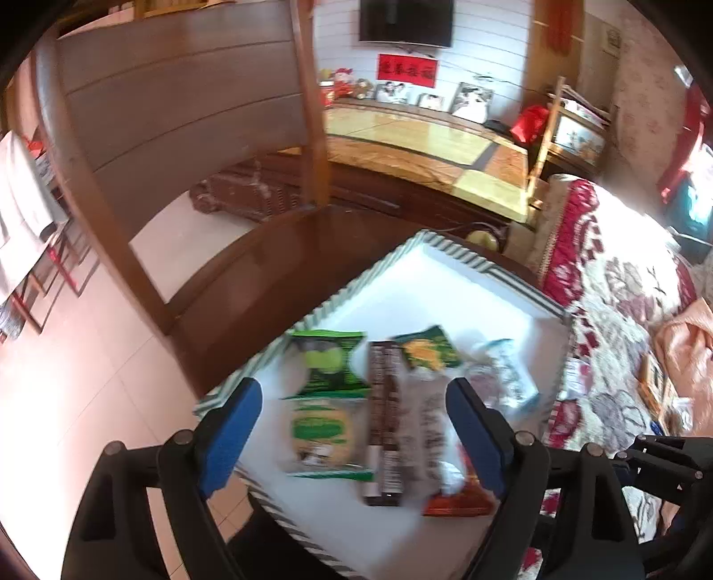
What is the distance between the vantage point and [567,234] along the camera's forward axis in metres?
0.396

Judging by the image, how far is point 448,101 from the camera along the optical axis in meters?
1.439

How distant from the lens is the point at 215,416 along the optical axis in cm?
8.0

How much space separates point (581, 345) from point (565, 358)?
4.30 inches

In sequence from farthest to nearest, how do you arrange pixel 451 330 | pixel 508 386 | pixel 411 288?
pixel 411 288, pixel 451 330, pixel 508 386

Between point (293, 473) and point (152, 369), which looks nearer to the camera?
point (293, 473)

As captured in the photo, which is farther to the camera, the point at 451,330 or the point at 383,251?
the point at 383,251

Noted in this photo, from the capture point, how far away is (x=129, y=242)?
0.628 feet

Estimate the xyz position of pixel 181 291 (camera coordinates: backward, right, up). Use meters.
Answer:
(-0.301, -0.219, 0.020)

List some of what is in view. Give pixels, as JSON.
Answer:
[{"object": "red wall banner", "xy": [405, 70]}]

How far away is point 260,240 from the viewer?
1.213 feet

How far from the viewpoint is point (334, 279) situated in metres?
0.322

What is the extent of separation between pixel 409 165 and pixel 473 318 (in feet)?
1.383

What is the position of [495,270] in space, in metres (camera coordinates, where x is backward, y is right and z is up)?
(-0.292, 0.170, 0.044)

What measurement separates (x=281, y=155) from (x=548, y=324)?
79.0 centimetres

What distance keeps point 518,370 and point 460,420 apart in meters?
0.158

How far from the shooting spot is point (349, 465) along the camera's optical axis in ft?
0.553

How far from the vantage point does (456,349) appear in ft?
0.833
